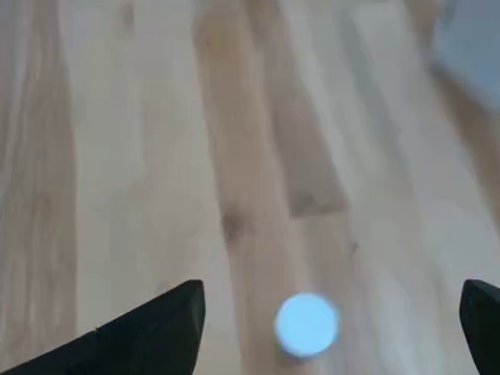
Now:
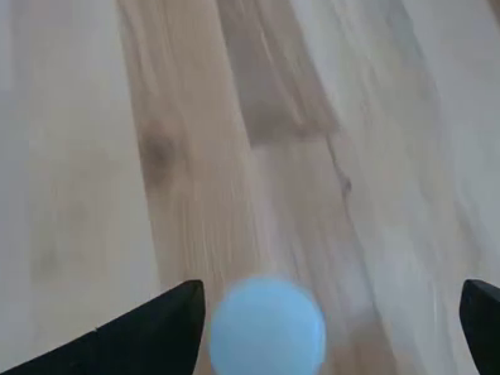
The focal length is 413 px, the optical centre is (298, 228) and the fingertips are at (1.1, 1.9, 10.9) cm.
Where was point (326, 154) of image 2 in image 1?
[340, 224]
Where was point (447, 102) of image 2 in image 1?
[421, 190]
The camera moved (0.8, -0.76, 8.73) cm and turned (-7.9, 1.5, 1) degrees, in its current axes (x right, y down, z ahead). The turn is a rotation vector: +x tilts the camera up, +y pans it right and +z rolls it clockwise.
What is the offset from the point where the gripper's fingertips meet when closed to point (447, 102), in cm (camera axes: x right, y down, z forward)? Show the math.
In image 1: (421, 190)
Lens distortion: small
Without the rotation = (421, 190) rotated by (7.9, -1.5, -1) degrees = (411, 130)
Disparity in x = 411 - 447 = -36 px
Pixels from centre = 411 - 298 = 113 px
Depth = (focal length × move right - pixels from centre × move ahead) / disparity = (413 × 0.8 - 113 × 8.73) / (-36) = (330.4 - 986.49) / (-36) = -656.09 / (-36) = 18.2 cm
Right of the camera = (x - centre x) × depth / focal length = (447 - 298) × 18.2 / 413 = 6.6 cm
Down from the camera = (y - centre y) × depth / focal length = (102 - 228) × 18.2 / 413 = -5.6 cm
Offset = (right, down, depth) - fingertips = (6.6, -5.6, 18.2) - (1.1, 1.9, 10.9) = (5.5, -7.5, 7.3) cm
Would closing now pinch that exact spot? no
